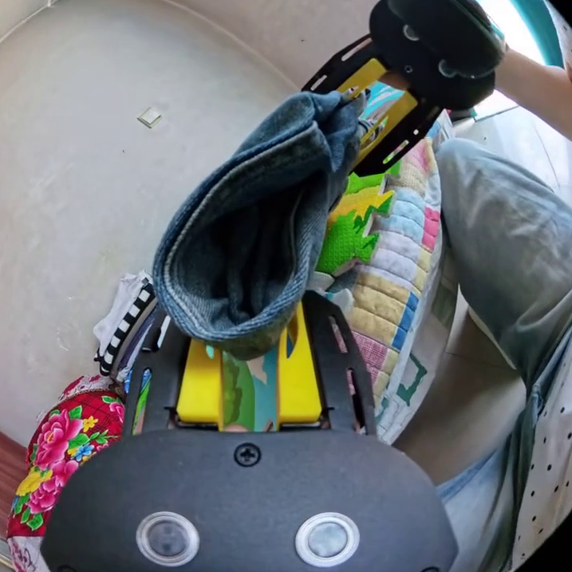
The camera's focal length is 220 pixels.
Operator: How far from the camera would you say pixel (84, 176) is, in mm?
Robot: 773
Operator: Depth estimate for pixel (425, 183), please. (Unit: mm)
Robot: 379
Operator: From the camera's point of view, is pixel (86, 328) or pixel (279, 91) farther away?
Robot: pixel (279, 91)
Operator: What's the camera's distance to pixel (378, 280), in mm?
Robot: 325
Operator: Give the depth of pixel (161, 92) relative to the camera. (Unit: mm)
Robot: 925
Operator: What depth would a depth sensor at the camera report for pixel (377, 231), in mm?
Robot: 343
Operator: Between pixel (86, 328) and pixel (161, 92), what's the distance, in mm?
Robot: 1478
